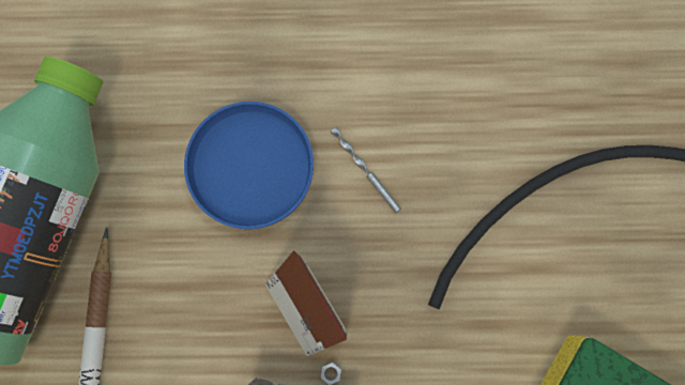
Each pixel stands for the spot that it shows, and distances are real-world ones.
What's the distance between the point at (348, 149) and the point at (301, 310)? Roughly 4 inches
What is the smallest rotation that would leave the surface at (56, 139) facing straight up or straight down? Roughly 46°
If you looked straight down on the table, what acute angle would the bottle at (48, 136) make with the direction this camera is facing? Roughly 23°
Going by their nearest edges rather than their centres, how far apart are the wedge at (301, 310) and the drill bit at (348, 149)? Roughly 2 inches
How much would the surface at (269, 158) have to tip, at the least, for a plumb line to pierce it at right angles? Roughly 0°
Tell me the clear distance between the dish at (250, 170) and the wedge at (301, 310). Roughly 1 inch
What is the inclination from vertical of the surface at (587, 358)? Roughly 89°
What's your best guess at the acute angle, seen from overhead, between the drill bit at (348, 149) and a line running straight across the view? Roughly 52°
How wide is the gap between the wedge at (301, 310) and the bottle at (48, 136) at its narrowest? Roughly 4 inches
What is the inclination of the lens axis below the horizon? Roughly 82°
